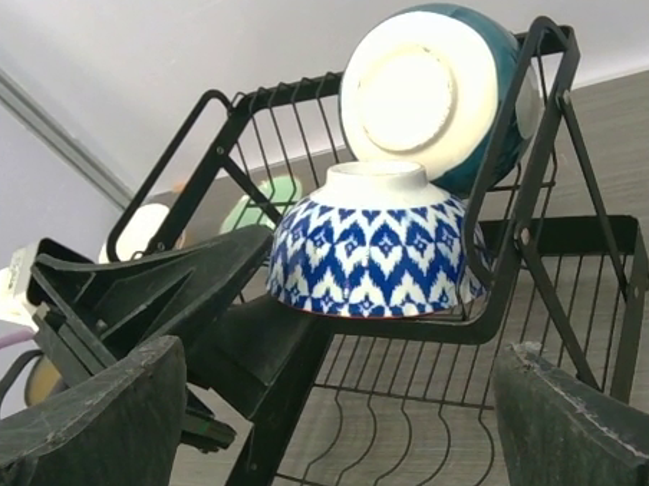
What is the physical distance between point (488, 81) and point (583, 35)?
42.9cm

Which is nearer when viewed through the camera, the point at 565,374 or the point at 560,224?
the point at 565,374

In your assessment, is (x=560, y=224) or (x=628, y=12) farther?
(x=628, y=12)

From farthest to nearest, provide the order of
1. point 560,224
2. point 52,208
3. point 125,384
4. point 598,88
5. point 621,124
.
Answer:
1. point 52,208
2. point 598,88
3. point 621,124
4. point 560,224
5. point 125,384

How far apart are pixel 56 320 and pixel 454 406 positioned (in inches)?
12.55

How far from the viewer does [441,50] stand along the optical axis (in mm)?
322

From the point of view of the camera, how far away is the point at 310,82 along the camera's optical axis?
1.541ft

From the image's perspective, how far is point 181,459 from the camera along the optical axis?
25.36 inches

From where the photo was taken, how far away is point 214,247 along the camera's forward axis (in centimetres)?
26.1

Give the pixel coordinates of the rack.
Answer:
[553, 288]

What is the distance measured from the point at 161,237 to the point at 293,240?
18.8cm

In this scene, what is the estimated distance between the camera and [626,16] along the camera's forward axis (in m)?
0.639

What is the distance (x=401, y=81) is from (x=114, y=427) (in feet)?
0.873

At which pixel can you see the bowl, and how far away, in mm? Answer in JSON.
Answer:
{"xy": [374, 251], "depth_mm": 266}

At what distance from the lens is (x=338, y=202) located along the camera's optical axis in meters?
0.283

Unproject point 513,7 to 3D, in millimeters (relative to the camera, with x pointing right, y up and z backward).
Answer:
(201, 249, -665)

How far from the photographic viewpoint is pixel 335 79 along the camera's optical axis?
0.458 metres

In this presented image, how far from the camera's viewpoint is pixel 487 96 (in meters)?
0.315

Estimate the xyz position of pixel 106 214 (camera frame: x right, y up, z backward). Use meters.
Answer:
(-0.372, 0.048, -1.088)
